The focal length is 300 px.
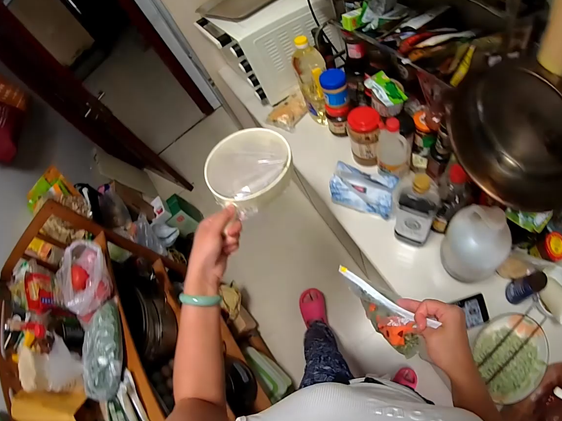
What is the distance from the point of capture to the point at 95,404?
515 mm

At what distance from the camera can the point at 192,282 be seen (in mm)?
424

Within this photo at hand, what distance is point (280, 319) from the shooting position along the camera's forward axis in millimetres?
1531

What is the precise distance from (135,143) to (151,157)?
212 mm

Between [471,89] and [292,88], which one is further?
[292,88]

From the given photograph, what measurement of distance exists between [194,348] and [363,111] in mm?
651

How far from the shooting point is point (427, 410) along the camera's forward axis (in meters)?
0.242

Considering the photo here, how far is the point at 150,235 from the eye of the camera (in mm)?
1211

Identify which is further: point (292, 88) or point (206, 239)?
point (292, 88)

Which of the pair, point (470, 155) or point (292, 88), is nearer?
point (470, 155)

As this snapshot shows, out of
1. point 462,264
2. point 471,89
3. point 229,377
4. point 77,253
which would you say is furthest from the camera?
point 229,377

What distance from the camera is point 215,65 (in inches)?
52.16

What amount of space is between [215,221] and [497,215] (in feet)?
1.559

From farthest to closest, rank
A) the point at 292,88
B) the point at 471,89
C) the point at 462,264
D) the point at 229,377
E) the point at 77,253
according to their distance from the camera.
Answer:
the point at 292,88 → the point at 229,377 → the point at 77,253 → the point at 462,264 → the point at 471,89

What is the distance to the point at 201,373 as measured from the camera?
0.387 meters

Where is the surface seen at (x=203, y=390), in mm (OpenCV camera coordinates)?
(-122, 260, 377)

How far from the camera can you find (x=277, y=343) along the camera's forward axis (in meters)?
1.501

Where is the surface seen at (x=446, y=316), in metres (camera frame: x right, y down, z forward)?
(0.203, 0.129, 0.315)

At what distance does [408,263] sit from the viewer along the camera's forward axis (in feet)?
2.915

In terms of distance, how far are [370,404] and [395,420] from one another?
3.4 centimetres

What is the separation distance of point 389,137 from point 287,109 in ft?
1.433

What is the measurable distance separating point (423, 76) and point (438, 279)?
1.857 feet

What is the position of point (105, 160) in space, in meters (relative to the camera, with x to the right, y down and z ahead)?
(-1.272, -0.384, 1.902)
